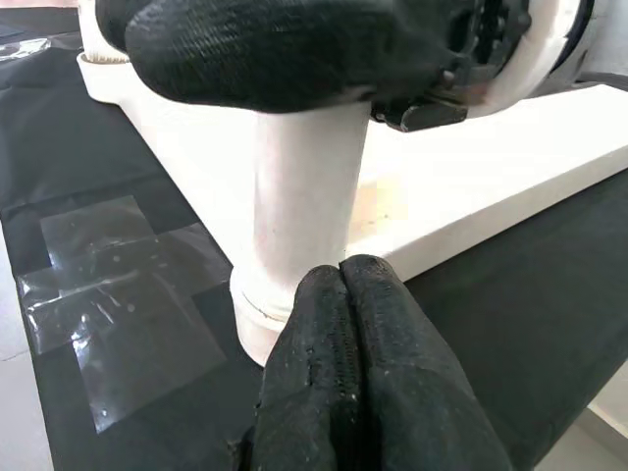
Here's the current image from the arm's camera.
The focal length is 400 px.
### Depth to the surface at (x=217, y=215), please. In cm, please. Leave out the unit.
21.4

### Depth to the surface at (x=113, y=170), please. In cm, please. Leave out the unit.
26.3

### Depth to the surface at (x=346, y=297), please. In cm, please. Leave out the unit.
7.6

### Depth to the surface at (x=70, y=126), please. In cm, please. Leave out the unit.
30.1

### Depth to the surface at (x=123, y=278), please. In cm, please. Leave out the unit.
19.4

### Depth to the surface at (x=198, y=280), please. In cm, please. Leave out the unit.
19.8

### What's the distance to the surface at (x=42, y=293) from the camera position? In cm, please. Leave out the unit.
18.1

